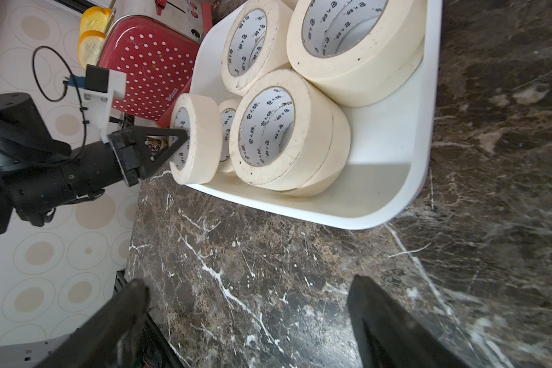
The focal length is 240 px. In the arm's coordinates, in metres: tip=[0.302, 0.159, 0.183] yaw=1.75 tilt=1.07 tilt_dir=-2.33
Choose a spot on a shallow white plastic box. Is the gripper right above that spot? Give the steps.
Shallow white plastic box: pixel (379, 183)
Spot straight below the gripper: (398, 264)
Gap right in the image ≈ -0.003 m
Gap up in the image ≈ 0.067 m
Image right, in the arm's axes = (cos(yaw), sin(yaw)) = (cos(1.75), sin(1.75)) = (-0.178, 0.984)
Image up, in the arm's axes = (-sin(yaw), cos(yaw)) = (-0.984, -0.178)
Move = gap right * image right + gap up * image up = -0.003 * (-0.178, 0.984) + 0.067 * (-0.984, -0.178) = (-0.065, -0.015) m
Goal = tip + move = (0.302, 0.159) + (-0.065, -0.015) = (0.237, 0.144) m
Length of the move = sqrt((-0.065)^2 + (-0.015)^2) = 0.067 m
Lined up (within 0.02 m)? 0.067 >= 0.02, so no
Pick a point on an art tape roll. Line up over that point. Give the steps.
Art tape roll: pixel (262, 53)
Spot straight below the gripper: (398, 264)
Gap right in the image ≈ -0.076 m
Gap up in the image ≈ 0.204 m
Image right, in the arm's axes = (cos(yaw), sin(yaw)) = (cos(1.75), sin(1.75)) = (-0.178, 0.984)
Image up, in the arm's axes = (-sin(yaw), cos(yaw)) = (-0.984, -0.178)
Move = gap right * image right + gap up * image up = -0.076 * (-0.178, 0.984) + 0.204 * (-0.984, -0.178) = (-0.187, -0.111) m
Goal = tip + move = (0.302, 0.159) + (-0.187, -0.111) = (0.115, 0.048) m
Length of the move = sqrt((-0.187)^2 + (-0.111)^2) = 0.217 m
Lined up already (within 0.02 m)? 0.217 >= 0.02, so no
